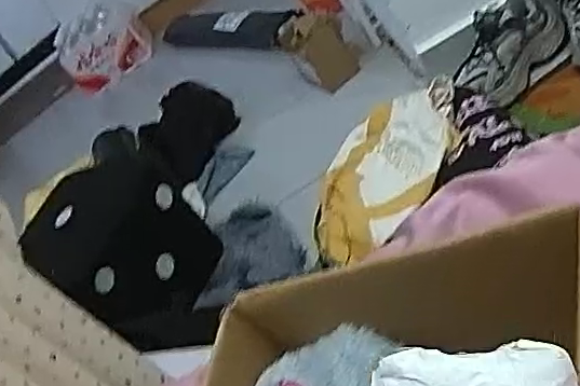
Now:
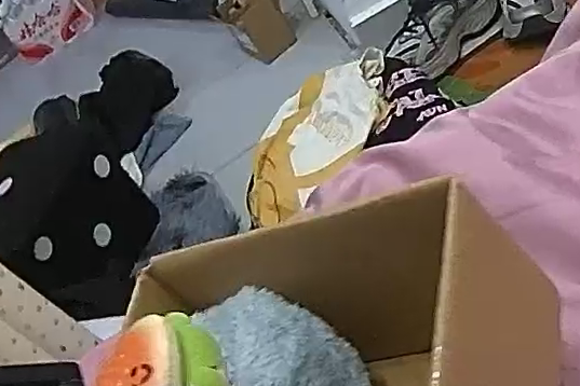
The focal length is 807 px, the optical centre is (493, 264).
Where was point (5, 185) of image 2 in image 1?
[64, 216]
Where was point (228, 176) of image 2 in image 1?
[293, 207]
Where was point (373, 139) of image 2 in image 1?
[447, 169]
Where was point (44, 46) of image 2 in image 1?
[101, 77]
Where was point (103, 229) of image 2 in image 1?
[166, 260]
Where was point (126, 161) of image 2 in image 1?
[188, 192]
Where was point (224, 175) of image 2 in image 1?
[289, 206]
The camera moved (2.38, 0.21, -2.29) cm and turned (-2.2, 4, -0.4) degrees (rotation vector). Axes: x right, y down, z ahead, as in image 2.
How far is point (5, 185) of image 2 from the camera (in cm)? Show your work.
Match in image 1: (64, 216)
Lens distortion: too large to triangulate
Depth ≈ 113.0 cm
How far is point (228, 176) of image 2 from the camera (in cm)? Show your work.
Match in image 1: (293, 207)
Lens distortion: too large to triangulate
Depth ≈ 131.1 cm
